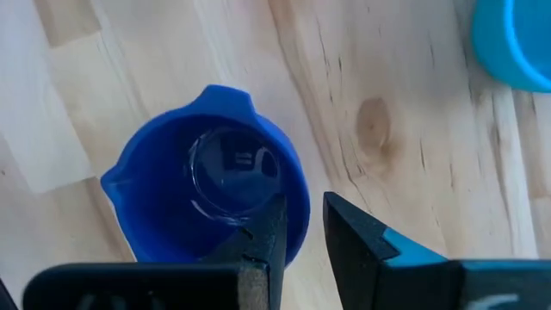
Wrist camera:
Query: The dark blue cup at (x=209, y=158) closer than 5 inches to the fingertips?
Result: yep
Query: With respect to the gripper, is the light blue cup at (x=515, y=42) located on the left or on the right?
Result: right
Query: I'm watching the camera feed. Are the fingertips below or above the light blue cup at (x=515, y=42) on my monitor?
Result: below
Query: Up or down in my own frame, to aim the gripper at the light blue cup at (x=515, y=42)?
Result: up
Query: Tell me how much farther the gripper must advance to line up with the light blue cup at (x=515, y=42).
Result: 0.008 meters
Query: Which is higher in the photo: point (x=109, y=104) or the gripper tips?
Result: point (x=109, y=104)
